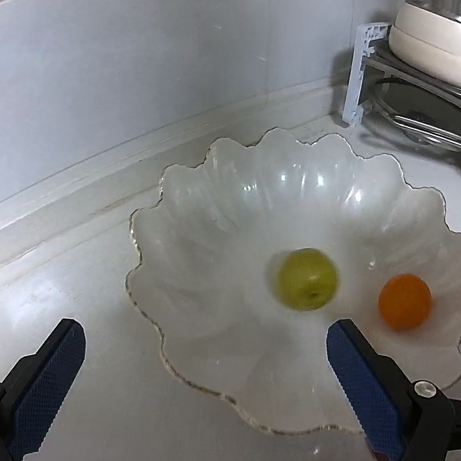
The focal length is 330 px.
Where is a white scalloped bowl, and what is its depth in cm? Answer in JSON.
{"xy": [219, 230], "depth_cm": 30.2}
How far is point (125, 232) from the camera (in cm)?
33.1
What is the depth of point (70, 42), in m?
0.232
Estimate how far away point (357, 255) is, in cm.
28.4
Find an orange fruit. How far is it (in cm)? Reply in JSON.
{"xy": [404, 302], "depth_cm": 21.1}
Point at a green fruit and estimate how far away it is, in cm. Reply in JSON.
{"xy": [307, 280], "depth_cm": 23.5}
